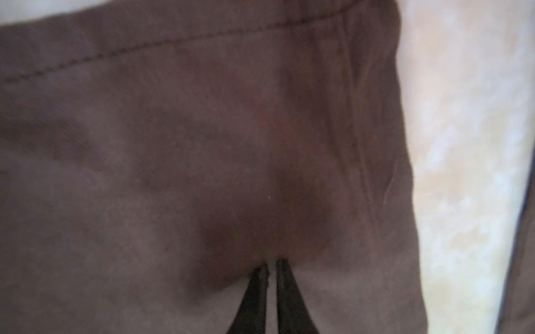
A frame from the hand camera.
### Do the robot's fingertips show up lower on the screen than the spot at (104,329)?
no

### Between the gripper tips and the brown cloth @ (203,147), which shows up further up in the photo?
the brown cloth @ (203,147)

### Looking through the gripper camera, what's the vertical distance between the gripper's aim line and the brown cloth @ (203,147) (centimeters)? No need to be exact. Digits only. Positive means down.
-6

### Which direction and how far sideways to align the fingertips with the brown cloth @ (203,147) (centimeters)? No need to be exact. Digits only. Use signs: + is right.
-3

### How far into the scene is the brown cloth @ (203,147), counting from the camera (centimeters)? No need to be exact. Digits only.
8

